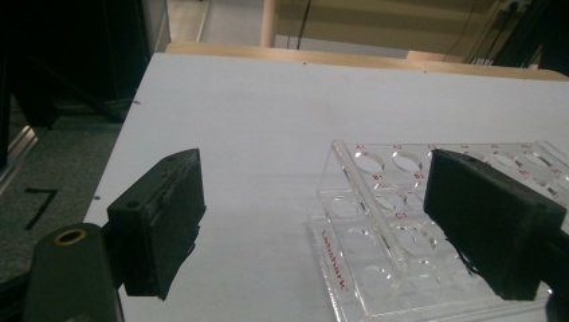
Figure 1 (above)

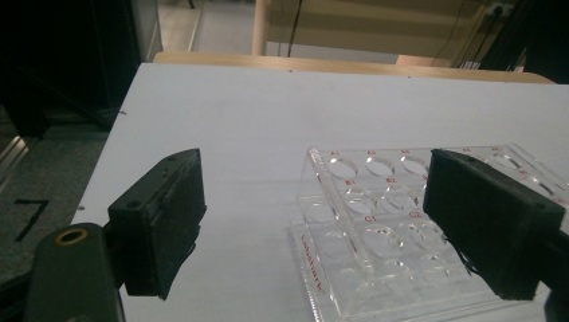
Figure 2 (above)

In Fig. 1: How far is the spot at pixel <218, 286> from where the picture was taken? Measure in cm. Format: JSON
{"result_cm": 16.4}
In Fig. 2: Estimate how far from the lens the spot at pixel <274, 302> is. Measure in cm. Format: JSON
{"result_cm": 16.9}
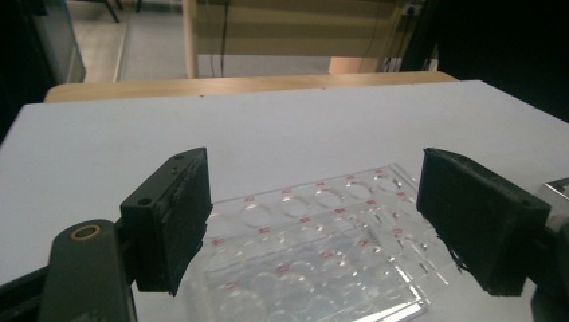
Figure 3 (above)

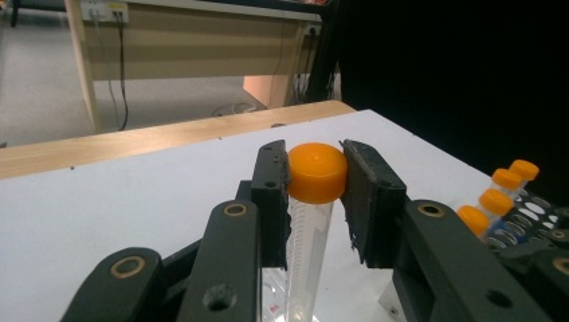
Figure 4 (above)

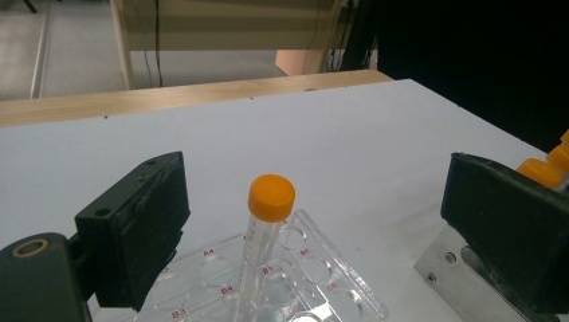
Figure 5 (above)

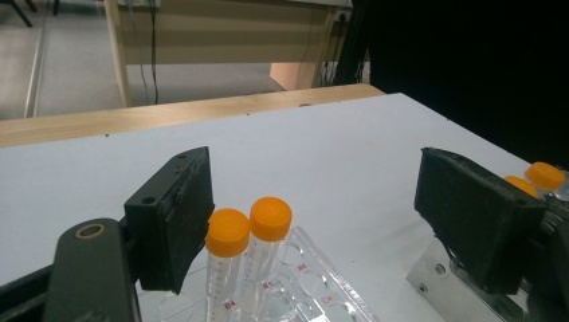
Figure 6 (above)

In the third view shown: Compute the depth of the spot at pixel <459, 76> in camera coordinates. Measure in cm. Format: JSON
{"result_cm": 136.2}
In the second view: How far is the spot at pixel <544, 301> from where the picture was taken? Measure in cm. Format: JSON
{"result_cm": 19.5}
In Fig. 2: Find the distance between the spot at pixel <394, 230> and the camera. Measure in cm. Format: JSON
{"result_cm": 13.5}
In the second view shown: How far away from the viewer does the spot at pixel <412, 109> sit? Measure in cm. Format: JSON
{"result_cm": 38.5}
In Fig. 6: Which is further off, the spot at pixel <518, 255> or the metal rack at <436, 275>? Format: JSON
{"result": "metal rack at <436, 275>"}
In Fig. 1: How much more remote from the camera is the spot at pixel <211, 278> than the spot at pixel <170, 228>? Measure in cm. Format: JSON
{"result_cm": 9.5}
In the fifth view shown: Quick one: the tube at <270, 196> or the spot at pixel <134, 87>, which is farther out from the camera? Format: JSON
{"result": "spot at pixel <134, 87>"}
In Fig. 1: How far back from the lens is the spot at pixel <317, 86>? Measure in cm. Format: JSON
{"result_cm": 36.8}
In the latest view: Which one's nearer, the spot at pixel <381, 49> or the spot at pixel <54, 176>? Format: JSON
{"result": "spot at pixel <54, 176>"}
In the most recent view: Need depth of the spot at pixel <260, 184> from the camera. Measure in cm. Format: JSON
{"result_cm": 34.0}
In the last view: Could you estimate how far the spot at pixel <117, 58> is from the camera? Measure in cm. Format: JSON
{"result_cm": 144.0}
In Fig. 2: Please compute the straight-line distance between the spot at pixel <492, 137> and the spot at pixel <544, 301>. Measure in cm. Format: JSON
{"result_cm": 22.2}
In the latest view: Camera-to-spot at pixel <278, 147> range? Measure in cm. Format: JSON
{"result_cm": 40.7}
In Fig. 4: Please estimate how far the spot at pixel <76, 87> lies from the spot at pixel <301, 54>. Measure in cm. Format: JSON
{"result_cm": 157.5}
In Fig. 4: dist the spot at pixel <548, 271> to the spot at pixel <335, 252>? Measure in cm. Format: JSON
{"result_cm": 27.6}
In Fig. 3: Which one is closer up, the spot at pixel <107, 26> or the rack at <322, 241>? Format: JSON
{"result": "rack at <322, 241>"}
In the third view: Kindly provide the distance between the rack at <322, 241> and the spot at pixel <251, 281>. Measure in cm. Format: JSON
{"result_cm": 4.4}
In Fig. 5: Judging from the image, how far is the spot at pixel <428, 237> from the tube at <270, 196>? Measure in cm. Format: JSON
{"result_cm": 22.9}
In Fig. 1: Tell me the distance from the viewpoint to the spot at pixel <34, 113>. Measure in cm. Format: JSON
{"result_cm": 122.8}
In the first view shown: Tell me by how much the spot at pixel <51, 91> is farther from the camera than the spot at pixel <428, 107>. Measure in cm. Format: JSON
{"result_cm": 91.0}
